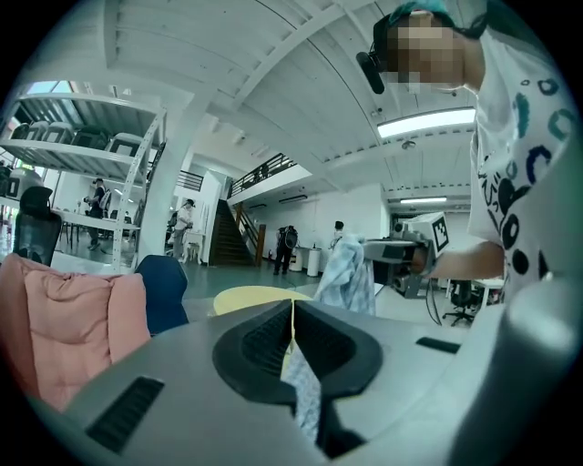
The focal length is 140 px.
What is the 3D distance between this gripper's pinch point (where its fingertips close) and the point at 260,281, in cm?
267.7

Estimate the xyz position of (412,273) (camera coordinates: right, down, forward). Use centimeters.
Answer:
(21.3, 7.1, 18.9)

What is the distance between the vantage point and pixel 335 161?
100.55 inches

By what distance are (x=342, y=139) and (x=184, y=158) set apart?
2331 mm

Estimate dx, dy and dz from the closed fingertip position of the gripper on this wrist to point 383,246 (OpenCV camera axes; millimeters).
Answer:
(135, -33, 76)

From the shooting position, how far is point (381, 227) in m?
2.938

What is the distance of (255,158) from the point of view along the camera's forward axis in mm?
7299

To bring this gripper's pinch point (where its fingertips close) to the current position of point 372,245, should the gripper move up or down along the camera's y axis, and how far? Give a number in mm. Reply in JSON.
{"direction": "up", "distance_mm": 35}

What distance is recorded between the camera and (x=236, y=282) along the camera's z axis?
2.266 m

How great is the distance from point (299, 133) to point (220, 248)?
3629 mm

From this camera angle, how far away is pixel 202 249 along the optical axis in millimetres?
3097

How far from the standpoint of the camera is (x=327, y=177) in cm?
295.8

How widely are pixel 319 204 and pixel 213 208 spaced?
2.985m

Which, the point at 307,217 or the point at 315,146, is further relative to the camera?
the point at 307,217

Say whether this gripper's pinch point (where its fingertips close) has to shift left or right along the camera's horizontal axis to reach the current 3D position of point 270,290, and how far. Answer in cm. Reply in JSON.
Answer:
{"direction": "left", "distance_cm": 15.3}

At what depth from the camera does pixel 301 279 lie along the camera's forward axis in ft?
10.301

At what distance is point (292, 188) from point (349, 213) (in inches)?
76.28

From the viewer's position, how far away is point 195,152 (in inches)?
204.04

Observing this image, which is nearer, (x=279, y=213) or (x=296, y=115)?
(x=296, y=115)

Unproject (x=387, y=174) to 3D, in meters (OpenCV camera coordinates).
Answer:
(2.243, -1.359, 2.646)

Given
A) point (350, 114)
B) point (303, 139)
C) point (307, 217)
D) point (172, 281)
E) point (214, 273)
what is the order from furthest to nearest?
point (307, 217) → point (214, 273) → point (303, 139) → point (350, 114) → point (172, 281)

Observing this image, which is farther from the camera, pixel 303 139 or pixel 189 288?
pixel 303 139

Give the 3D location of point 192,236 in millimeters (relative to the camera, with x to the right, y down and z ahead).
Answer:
(-2384, 77, 2963)

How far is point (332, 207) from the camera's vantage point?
12.616 ft

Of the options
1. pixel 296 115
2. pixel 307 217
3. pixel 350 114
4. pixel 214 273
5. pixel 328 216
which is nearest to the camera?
pixel 350 114

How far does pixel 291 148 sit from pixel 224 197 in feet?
19.470

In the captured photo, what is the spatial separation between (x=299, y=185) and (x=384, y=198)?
2.544 m
